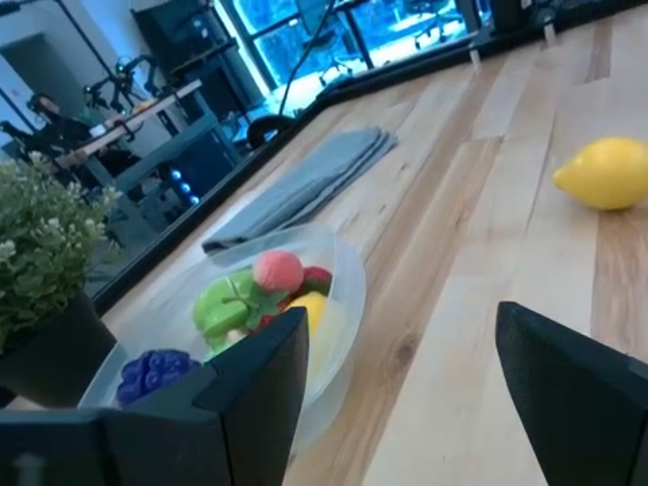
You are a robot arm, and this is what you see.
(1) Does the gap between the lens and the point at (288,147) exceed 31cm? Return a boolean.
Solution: true
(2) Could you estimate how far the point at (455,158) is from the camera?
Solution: Depth: 42cm.
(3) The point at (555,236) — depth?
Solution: I'd estimate 27cm.
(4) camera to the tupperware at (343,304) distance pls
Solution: Roughly 25cm.
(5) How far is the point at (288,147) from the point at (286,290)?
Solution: ~50cm
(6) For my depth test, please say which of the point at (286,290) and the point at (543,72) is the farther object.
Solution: Probably the point at (543,72).
